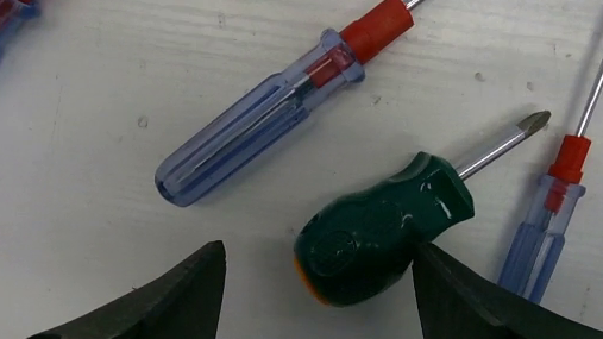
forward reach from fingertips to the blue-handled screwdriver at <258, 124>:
36 mm
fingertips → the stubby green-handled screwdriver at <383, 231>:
23 mm
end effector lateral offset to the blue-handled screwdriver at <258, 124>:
left by 19 mm
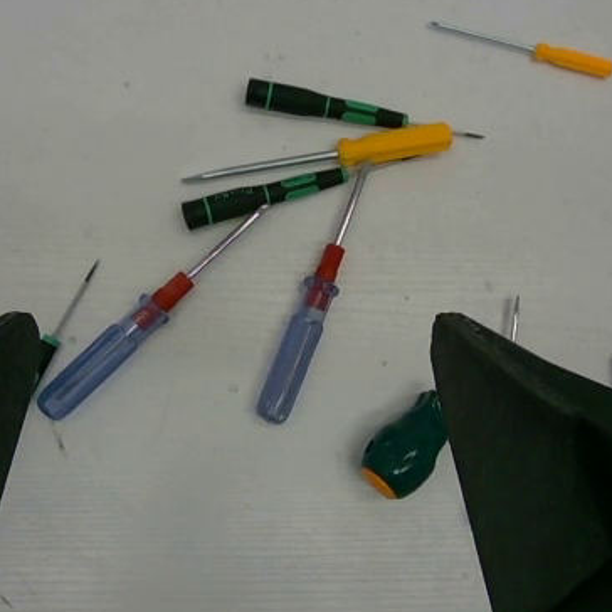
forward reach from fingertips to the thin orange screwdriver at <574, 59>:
270 mm
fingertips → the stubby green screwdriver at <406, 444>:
217 mm
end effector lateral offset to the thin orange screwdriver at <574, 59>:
right by 204 mm
